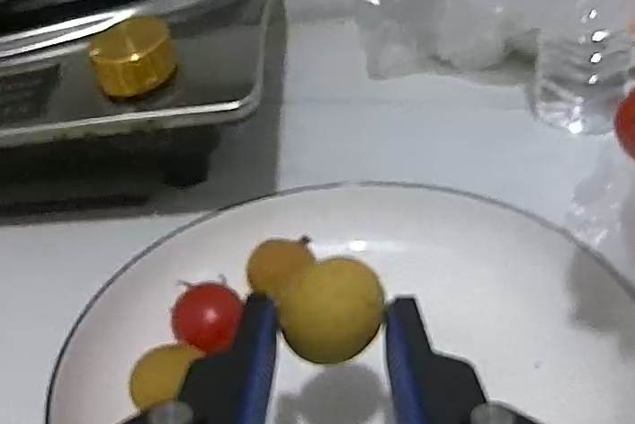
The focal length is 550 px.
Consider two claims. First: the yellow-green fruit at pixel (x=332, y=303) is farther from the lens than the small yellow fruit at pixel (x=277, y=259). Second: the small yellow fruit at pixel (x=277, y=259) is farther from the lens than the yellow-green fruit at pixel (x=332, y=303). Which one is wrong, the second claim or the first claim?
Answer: the first claim
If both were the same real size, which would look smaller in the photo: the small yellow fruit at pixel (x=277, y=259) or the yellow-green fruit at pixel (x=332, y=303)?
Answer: the small yellow fruit
